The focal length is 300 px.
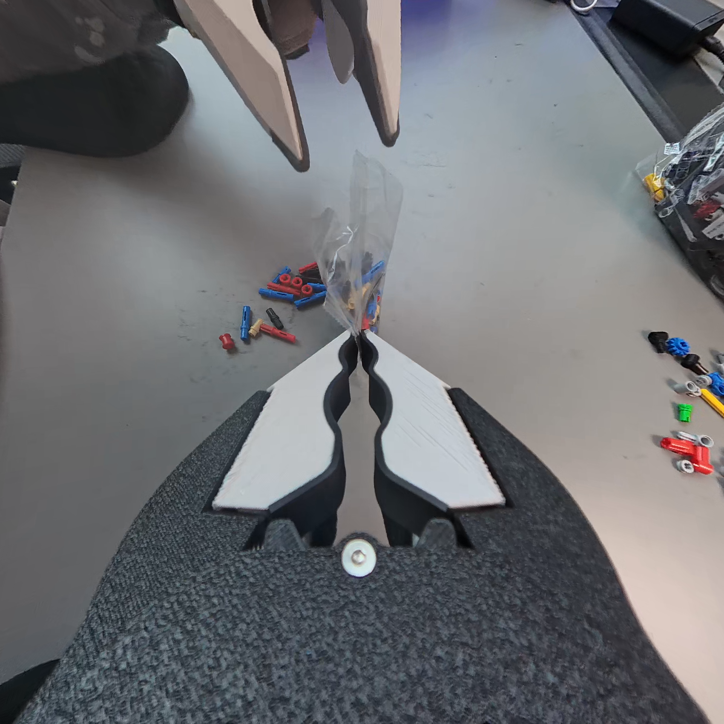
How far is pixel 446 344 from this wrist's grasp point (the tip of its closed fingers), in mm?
82

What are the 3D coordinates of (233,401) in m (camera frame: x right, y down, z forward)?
(-0.079, 0.024, 0.187)

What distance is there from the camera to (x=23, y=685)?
0.13m

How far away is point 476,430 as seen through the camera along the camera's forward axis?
8.2cm

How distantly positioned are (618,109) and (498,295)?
28.5cm

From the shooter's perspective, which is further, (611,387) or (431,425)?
(611,387)

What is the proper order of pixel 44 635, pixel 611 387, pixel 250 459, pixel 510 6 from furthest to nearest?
1. pixel 510 6
2. pixel 611 387
3. pixel 44 635
4. pixel 250 459

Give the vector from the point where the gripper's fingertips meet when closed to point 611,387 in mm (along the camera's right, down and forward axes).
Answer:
(171, 32, 55)

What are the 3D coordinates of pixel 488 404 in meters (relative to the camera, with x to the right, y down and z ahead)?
(0.083, 0.028, 0.198)

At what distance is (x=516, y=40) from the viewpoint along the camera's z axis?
0.35 metres

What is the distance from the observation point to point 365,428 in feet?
0.61

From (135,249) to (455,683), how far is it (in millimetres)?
279

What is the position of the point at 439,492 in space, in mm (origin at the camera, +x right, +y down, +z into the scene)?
(17, 28, 66)

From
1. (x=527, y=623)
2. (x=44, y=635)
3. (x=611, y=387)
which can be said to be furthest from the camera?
(x=611, y=387)

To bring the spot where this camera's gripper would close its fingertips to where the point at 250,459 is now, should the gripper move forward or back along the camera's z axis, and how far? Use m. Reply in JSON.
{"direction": "back", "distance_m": 0.079}

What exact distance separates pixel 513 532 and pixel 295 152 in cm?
12.6

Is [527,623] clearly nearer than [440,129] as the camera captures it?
Yes

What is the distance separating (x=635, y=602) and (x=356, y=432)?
0.18m

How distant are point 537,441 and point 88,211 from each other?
35.6 centimetres

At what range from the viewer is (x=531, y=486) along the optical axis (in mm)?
68

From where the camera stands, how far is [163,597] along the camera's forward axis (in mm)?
47

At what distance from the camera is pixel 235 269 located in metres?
0.22

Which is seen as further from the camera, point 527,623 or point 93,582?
point 93,582

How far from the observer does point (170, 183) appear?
242 millimetres

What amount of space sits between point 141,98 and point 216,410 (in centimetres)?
26.6

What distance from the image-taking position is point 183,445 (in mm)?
176

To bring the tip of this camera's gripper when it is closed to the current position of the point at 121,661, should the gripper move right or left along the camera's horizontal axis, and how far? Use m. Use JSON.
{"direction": "left", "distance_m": 0.032}
